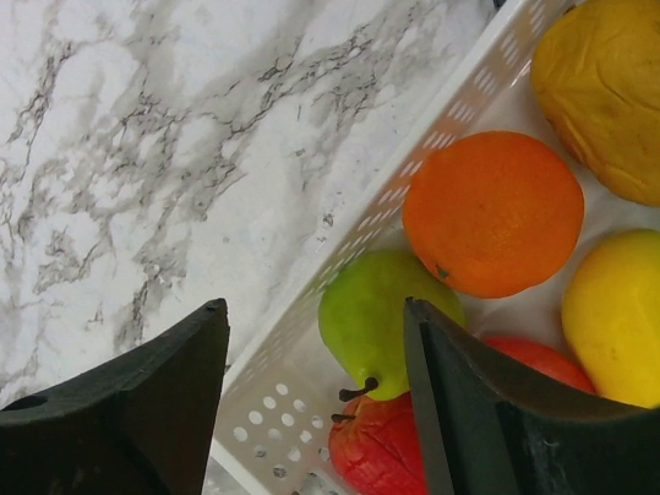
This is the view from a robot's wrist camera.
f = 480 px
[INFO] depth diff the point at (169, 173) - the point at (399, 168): 5 inches
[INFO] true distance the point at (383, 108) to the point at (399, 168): 4 inches
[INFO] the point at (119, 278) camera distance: 14 inches
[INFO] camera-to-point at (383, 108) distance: 10 inches
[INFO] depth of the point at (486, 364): 4 inches
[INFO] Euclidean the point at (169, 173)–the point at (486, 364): 11 inches
